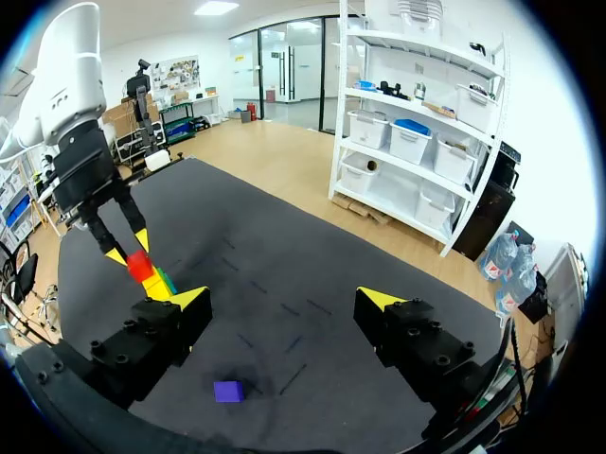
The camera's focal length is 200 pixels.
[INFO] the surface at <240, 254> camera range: 38 centimeters
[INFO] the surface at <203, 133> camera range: 329 centimeters
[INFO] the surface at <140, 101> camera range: 166 centimeters
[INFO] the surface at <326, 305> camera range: 30 centimeters
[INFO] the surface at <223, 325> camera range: 27 centimeters
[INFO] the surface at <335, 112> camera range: 289 centimeters
